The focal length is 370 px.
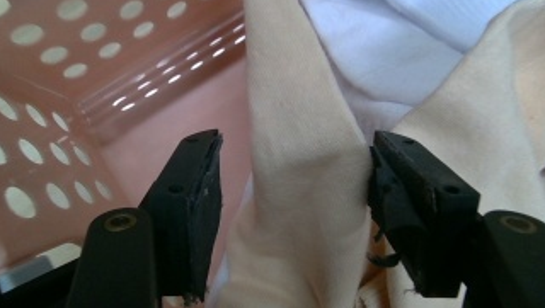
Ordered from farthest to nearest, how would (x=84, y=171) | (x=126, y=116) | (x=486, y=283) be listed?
(x=126, y=116)
(x=84, y=171)
(x=486, y=283)

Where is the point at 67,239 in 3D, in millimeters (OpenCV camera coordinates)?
(-54, 22, 97)

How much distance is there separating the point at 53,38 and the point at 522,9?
5.32 inches

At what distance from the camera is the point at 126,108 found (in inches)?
6.20

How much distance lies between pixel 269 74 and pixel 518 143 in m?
0.064

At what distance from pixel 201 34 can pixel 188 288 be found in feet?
0.388

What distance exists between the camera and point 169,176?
0.080 m

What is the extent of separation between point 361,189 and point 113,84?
11.5 centimetres

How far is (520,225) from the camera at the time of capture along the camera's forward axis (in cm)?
6.7

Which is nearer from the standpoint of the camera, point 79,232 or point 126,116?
point 79,232

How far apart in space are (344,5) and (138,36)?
83 mm

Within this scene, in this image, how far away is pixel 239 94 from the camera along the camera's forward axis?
0.535ft

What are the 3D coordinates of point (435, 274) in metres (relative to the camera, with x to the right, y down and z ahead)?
(0.032, 0.024, 0.074)

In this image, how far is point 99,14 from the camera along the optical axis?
0.118 meters

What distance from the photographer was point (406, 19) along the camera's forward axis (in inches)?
5.65

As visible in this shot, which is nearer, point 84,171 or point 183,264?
point 183,264

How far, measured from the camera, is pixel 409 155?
8.5 cm

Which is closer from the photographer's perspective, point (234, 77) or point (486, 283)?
point (486, 283)

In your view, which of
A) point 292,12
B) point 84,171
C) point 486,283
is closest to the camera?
point 486,283

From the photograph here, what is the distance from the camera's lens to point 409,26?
142mm

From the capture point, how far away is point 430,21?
0.469ft

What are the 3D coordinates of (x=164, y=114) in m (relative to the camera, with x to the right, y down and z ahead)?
(-0.047, -0.017, 0.159)

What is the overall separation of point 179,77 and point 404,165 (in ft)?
0.363
